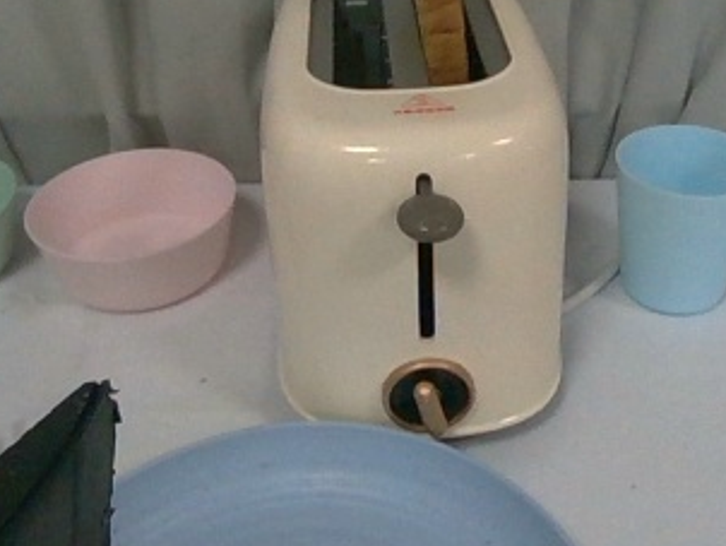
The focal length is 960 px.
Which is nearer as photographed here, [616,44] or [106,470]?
[106,470]

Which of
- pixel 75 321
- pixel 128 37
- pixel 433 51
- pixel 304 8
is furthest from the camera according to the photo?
pixel 128 37

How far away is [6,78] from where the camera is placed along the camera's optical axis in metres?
0.583

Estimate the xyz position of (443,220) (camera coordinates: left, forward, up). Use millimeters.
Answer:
(-30, 351, 20)

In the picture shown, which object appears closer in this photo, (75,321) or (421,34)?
(421,34)

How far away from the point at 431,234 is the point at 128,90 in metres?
0.307

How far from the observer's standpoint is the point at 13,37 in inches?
22.20

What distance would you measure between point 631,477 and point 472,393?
85mm

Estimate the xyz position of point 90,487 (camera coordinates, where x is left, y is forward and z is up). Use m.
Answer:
(0.027, 0.098, -0.021)

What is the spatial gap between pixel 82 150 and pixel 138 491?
290 mm

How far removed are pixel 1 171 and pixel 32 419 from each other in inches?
7.21

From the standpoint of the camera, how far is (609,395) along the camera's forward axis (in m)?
0.472

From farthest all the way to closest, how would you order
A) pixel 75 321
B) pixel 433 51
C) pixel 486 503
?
pixel 75 321 → pixel 433 51 → pixel 486 503

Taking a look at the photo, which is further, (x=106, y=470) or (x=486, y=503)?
(x=486, y=503)

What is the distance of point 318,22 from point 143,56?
15.9 cm

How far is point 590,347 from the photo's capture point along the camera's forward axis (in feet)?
1.644

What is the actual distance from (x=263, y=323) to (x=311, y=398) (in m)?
0.101

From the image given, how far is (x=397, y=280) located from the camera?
0.383 meters

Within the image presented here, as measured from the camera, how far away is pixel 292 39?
437 mm

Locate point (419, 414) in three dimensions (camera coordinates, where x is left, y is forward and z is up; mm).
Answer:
(-24, 416, -60)

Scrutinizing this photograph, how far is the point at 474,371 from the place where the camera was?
0.412 meters

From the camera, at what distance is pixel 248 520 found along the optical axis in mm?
410

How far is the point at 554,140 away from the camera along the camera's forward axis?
1.222 ft
